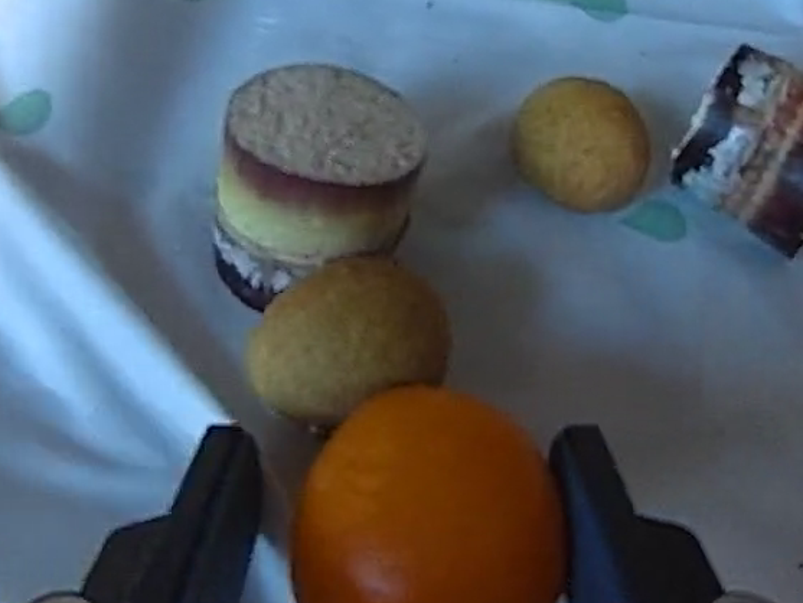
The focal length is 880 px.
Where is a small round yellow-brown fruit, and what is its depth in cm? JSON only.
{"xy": [365, 326], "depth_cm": 12.1}
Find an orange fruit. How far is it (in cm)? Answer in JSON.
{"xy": [428, 541], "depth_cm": 9.5}
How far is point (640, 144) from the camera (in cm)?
16.0
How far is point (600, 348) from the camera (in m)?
0.149
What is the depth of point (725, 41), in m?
0.207
